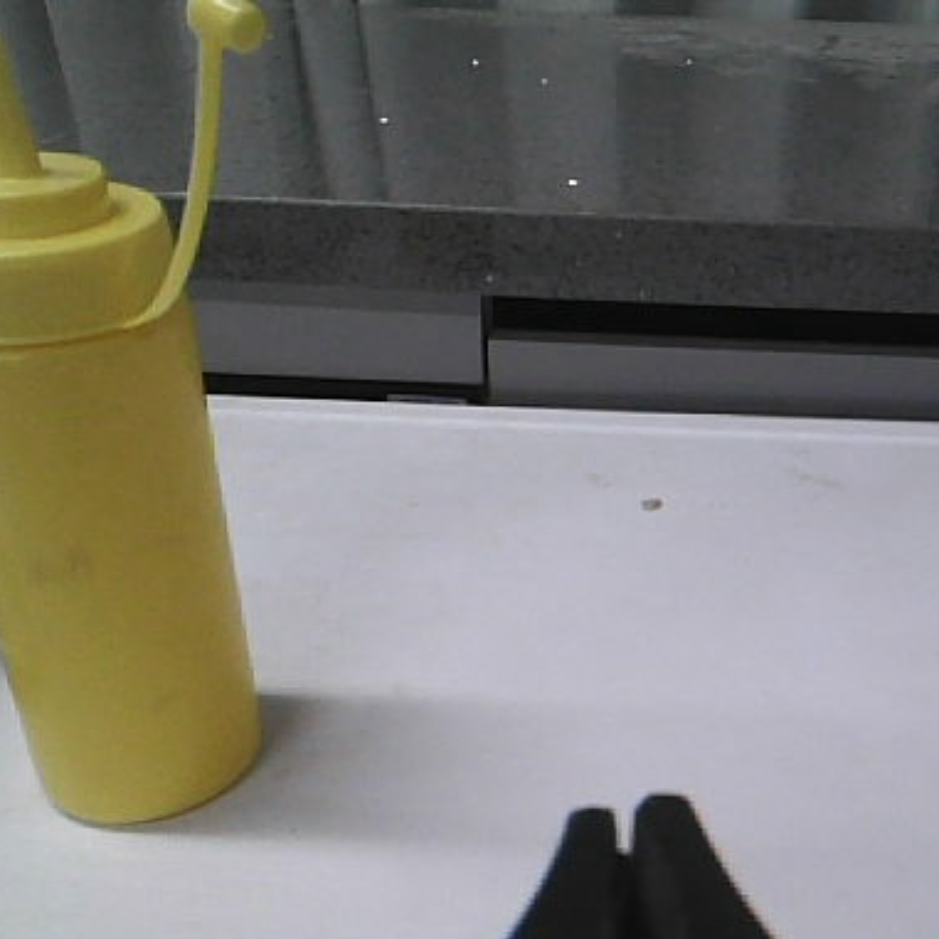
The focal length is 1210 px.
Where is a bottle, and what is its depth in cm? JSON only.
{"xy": [82, 494], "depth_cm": 29.0}
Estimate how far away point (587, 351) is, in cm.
57.9
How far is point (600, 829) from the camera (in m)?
0.107
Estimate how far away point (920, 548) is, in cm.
48.1
